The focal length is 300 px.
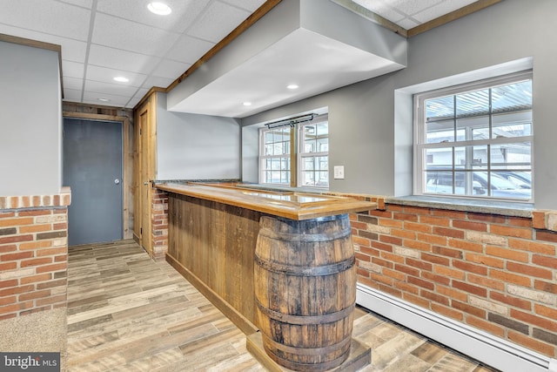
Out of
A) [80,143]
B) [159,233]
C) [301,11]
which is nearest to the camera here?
[301,11]

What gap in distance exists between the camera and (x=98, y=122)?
482 cm

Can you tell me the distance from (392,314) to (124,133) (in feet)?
15.5

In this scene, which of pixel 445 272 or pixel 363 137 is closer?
pixel 445 272

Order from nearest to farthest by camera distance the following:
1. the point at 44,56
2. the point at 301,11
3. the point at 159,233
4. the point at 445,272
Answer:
the point at 301,11 → the point at 445,272 → the point at 44,56 → the point at 159,233

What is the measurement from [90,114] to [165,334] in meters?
3.94

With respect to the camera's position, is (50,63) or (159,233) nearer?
(50,63)

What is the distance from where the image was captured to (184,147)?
4.11m

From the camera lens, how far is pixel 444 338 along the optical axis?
2.02m

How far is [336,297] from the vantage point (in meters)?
1.55

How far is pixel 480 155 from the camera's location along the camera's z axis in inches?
87.5

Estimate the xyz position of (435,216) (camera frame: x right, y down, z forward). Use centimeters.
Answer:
(111, 21, 212)

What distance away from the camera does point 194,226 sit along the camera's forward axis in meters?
2.98

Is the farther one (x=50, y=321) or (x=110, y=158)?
(x=110, y=158)

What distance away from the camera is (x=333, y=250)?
1562mm

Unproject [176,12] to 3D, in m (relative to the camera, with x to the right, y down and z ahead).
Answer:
(-0.69, -1.16, 2.02)

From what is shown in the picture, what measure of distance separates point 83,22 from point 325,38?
1.73 metres

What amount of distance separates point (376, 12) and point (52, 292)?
131 inches

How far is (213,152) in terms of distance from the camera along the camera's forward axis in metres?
4.39

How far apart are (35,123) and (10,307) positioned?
1.47 meters

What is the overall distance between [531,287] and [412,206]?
0.82m

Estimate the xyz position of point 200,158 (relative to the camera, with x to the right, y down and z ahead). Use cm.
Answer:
(-110, -39, 427)

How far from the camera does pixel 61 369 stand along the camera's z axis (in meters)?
1.74
